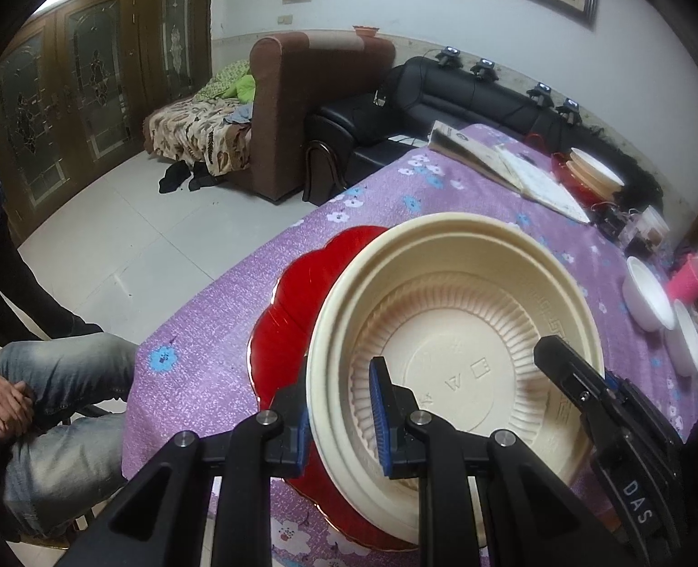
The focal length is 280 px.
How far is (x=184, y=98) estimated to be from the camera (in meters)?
1.777

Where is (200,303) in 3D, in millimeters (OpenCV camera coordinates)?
(-102, 14, 174)

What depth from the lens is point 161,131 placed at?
1.459 metres

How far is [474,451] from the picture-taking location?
6.4 cm

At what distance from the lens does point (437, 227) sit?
123 mm

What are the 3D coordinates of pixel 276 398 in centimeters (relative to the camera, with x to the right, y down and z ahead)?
(-2.4, 3.9, 8.6)

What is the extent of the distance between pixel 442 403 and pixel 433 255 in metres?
0.072

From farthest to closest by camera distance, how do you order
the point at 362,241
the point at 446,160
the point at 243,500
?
1. the point at 446,160
2. the point at 362,241
3. the point at 243,500

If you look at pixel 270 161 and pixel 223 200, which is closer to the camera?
pixel 270 161

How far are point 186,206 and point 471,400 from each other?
66.01 inches

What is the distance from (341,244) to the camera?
16.6cm

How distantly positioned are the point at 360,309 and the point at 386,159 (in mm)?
1124

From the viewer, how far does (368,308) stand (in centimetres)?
11.9

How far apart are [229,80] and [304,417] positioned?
2376 millimetres

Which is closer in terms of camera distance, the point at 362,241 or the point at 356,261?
the point at 356,261

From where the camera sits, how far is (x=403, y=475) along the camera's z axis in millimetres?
63

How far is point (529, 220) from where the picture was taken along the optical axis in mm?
311

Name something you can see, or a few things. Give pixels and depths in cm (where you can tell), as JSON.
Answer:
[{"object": "red scalloped plate", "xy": [293, 311], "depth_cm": 13.3}, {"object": "purple flowered tablecloth", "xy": [202, 329], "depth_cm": 16.1}, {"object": "cream ribbed bowl", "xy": [457, 347], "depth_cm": 13.5}, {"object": "pink cup", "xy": [691, 277]}]
